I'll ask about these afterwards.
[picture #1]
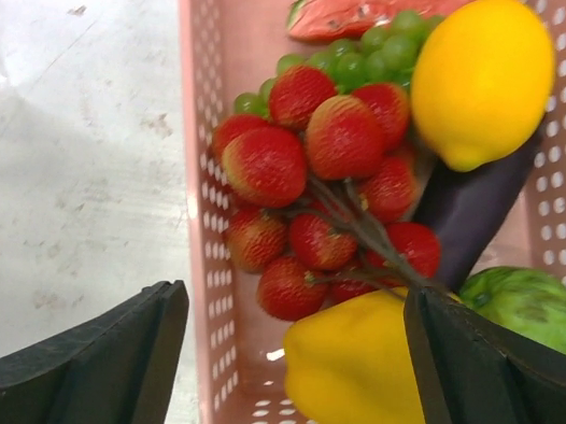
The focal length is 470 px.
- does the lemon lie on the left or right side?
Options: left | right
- right
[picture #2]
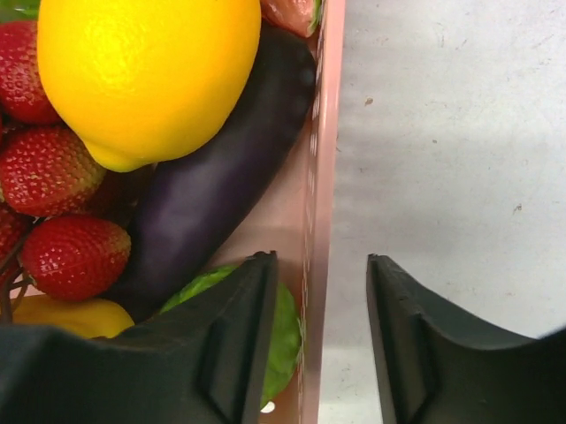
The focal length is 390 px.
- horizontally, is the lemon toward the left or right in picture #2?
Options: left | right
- left
